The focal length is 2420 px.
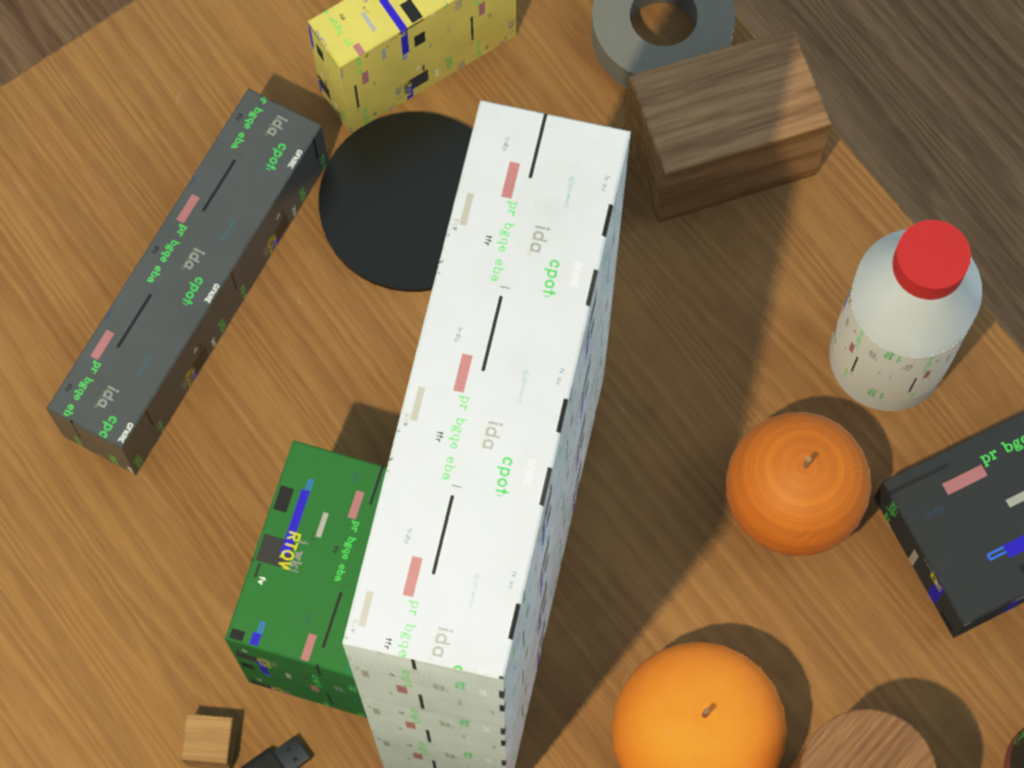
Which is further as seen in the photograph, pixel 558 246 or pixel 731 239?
pixel 731 239

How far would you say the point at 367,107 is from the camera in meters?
1.124

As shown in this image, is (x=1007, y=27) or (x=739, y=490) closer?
(x=739, y=490)

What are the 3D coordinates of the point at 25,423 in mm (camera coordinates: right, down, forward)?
(-220, 18, 1096)

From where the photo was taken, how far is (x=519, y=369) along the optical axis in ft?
2.666

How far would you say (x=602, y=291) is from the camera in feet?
2.930

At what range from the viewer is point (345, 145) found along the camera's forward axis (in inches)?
44.60

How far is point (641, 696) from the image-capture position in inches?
39.32

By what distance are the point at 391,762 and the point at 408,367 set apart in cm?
19.0

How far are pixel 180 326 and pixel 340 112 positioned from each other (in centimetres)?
13.7

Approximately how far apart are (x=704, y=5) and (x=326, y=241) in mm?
209

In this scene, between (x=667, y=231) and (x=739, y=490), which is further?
(x=667, y=231)

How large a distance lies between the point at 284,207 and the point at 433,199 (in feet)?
0.232

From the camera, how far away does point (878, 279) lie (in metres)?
1.006

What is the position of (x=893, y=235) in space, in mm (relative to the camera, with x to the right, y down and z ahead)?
(161, -63, 1021)

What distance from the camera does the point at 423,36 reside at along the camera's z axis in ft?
3.587

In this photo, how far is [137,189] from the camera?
1.131m

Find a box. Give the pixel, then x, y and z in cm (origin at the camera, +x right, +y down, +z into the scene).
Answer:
(490, 444), at (-0.7, 2.0, 80.4)
